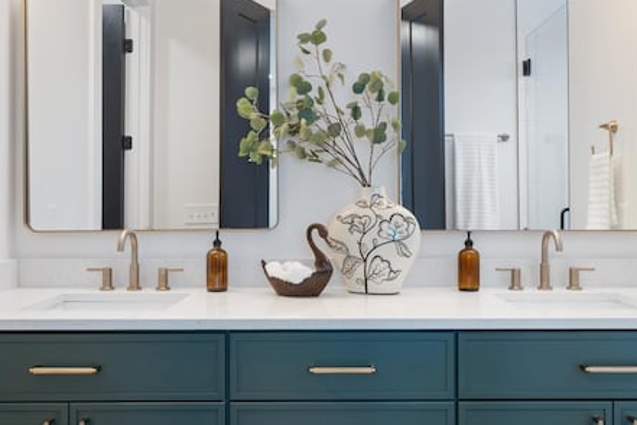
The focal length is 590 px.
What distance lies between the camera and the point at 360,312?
59.8 inches

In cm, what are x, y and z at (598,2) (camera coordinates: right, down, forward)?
(97, -73, 199)

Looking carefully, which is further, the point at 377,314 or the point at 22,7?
the point at 22,7

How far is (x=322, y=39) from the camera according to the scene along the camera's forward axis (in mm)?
1914

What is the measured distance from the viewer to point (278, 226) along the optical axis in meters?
2.04

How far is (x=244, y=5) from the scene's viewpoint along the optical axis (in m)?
2.01

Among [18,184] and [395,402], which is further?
[18,184]

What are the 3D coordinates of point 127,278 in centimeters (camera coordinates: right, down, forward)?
(-66, 23, 204)

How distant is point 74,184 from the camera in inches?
79.8

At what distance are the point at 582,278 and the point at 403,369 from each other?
36.5 inches

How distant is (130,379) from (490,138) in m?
1.34

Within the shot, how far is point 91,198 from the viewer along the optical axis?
2021mm

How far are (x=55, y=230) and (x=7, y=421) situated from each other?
75 centimetres

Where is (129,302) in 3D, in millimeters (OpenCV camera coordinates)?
(-604, 288, 1889)

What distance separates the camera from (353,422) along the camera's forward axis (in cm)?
144

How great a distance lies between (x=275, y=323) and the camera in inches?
56.7

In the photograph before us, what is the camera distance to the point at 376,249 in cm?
182

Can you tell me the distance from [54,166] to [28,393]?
0.86 meters

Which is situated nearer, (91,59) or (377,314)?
(377,314)

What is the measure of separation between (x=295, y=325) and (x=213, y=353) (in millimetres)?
213

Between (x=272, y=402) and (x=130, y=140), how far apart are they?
105cm
